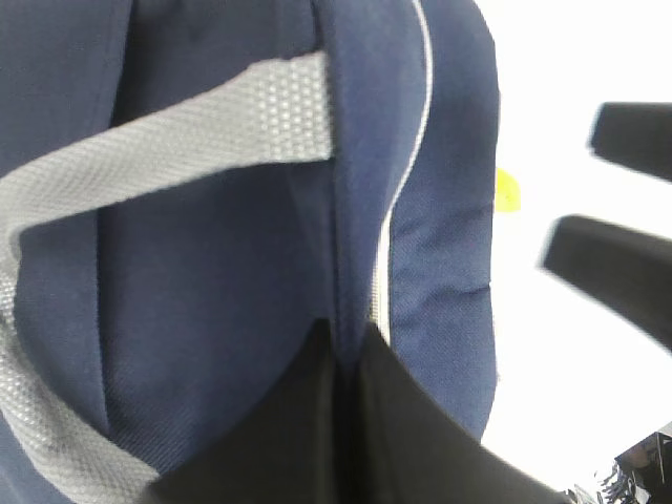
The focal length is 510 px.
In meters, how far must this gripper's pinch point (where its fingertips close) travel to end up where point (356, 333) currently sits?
0.020

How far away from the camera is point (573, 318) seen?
516 mm

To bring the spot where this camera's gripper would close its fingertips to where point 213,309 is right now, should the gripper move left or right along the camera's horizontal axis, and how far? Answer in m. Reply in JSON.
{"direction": "left", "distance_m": 0.033}

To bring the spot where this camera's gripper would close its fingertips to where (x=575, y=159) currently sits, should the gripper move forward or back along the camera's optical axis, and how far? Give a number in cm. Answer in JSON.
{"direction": "forward", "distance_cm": 36.5}

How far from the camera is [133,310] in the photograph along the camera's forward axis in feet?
0.422

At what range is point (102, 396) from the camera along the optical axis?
12.7 centimetres

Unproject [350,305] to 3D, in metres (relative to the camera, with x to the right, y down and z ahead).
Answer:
(0.003, 0.014, 0.105)

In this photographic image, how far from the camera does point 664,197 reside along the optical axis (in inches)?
22.08

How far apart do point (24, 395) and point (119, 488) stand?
0.031 m

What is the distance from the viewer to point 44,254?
12.7cm

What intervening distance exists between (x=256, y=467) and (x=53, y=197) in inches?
3.31

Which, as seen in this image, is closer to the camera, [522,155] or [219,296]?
[219,296]

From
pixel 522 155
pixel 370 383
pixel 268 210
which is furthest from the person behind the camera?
pixel 522 155

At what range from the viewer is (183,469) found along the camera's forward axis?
0.061 metres

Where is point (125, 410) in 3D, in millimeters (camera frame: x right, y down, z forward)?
(-52, 43, 129)

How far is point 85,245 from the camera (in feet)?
0.414

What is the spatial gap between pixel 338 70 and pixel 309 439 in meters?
0.067

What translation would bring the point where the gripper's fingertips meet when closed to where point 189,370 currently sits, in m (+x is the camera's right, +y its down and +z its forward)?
(-0.039, 0.002, 0.008)

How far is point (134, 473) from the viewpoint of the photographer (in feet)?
0.407

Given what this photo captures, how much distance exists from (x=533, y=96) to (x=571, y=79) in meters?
0.052

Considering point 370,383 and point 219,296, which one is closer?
point 370,383

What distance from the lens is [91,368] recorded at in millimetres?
127

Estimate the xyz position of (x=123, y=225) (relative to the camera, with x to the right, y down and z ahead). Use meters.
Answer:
(-0.052, -0.002, 0.127)

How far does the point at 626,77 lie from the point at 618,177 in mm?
98

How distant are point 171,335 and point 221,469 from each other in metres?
0.073

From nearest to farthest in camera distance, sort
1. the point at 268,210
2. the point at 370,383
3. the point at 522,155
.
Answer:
the point at 370,383, the point at 268,210, the point at 522,155

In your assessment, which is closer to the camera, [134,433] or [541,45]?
[134,433]
